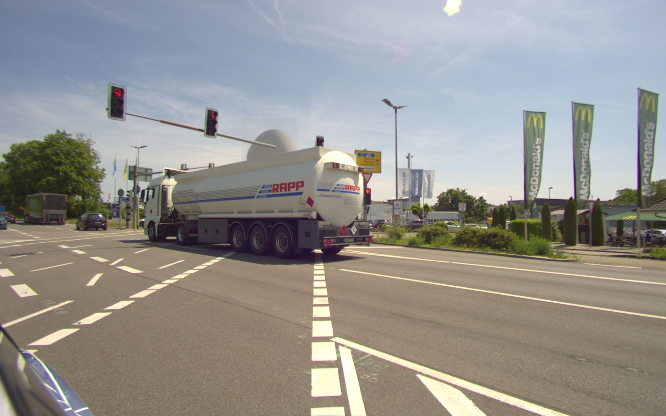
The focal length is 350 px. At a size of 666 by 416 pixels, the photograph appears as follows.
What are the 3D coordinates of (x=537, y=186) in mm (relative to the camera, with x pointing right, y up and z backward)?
(14717, 1383, -24324)

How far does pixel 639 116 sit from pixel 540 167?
5761 millimetres

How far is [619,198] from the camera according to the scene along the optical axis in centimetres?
7678

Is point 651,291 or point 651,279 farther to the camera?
point 651,279

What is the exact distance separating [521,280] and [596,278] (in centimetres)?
236

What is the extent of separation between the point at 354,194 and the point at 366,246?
5.03ft

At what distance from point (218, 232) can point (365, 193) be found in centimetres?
660

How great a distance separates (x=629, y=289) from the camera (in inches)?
286

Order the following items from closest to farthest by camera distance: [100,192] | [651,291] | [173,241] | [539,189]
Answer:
[651,291], [173,241], [539,189], [100,192]

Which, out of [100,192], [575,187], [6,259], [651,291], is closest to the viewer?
[651,291]

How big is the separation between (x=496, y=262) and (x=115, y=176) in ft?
210

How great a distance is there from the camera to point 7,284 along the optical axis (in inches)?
310

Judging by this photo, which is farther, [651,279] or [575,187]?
[575,187]

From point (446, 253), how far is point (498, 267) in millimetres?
4382

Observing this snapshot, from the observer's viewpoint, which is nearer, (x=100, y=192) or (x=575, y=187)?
(x=575, y=187)

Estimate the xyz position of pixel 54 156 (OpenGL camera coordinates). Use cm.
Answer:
(-5226, 938, -6626)

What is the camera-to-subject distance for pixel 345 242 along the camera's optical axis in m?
9.77

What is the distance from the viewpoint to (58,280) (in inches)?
321

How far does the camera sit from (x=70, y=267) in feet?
33.7

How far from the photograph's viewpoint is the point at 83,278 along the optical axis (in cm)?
850

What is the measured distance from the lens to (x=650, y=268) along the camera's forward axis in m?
11.9

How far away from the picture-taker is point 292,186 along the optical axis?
1081 centimetres

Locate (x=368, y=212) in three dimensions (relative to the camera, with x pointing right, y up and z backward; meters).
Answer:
(1.23, -0.18, -10.49)
